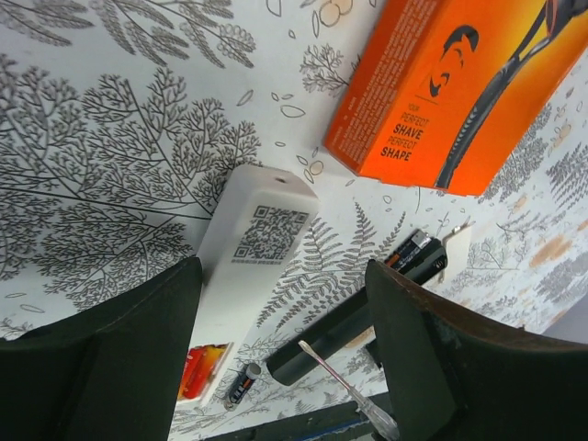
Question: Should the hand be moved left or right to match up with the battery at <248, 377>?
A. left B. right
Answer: A

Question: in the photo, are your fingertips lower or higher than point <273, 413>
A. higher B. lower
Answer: A

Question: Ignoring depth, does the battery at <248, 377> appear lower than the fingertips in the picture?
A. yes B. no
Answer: A

